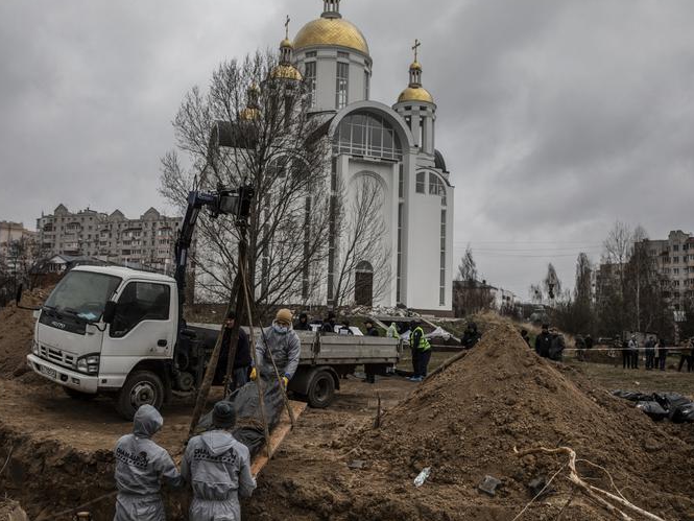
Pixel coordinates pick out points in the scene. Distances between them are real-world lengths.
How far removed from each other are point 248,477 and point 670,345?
3970 cm

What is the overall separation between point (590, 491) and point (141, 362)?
23.6 feet

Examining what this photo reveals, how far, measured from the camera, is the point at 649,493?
5.82 metres

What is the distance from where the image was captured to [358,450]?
7.07 m

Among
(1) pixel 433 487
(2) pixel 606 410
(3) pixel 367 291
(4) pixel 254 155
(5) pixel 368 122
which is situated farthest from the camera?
(5) pixel 368 122

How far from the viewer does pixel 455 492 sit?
586cm

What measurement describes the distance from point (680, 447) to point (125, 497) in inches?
246

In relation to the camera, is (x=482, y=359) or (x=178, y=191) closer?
(x=482, y=359)

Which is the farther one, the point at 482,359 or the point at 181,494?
the point at 482,359

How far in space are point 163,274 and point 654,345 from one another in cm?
2023

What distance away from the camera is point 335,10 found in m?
45.4

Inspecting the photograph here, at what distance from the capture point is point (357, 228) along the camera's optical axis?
27.4 metres

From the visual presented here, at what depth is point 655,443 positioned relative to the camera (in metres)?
6.96

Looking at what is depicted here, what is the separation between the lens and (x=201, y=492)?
191 inches

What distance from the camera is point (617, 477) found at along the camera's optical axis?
5.94 metres

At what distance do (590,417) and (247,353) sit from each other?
16.9 ft

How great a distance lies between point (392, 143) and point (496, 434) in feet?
123

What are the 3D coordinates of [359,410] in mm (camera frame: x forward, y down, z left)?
(11038, 2836, -230)

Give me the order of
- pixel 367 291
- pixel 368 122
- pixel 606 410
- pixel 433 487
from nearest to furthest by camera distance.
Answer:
1. pixel 433 487
2. pixel 606 410
3. pixel 367 291
4. pixel 368 122

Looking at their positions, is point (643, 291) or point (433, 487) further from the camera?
point (643, 291)

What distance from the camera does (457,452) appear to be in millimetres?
6426

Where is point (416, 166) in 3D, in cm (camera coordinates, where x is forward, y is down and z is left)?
(4393, -701, -518)

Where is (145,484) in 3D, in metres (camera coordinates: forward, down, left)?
(5.00, 1.94, 1.75)
